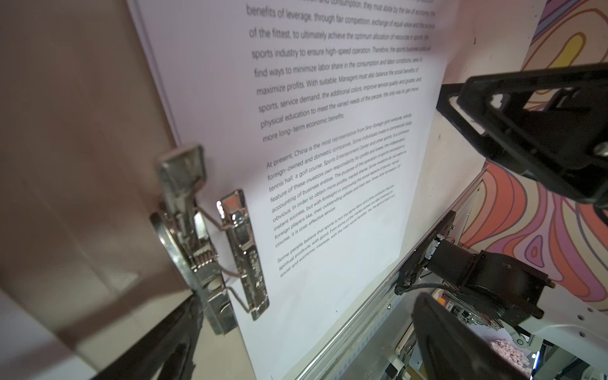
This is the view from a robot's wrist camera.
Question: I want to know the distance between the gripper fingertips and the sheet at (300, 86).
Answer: That's about 96 millimetres.

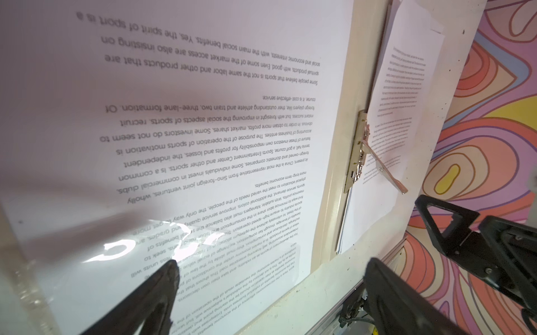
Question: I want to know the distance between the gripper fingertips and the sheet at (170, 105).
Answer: That's about 96 millimetres.

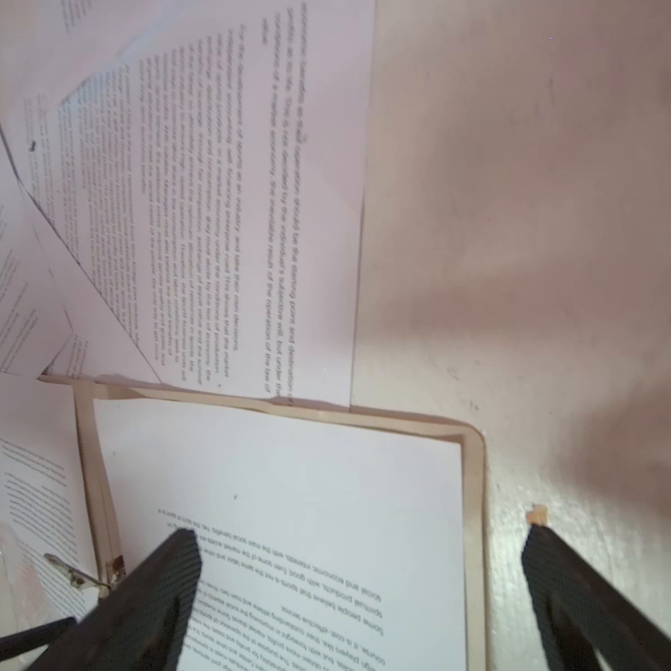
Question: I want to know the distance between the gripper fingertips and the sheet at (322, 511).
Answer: That's about 68 millimetres.

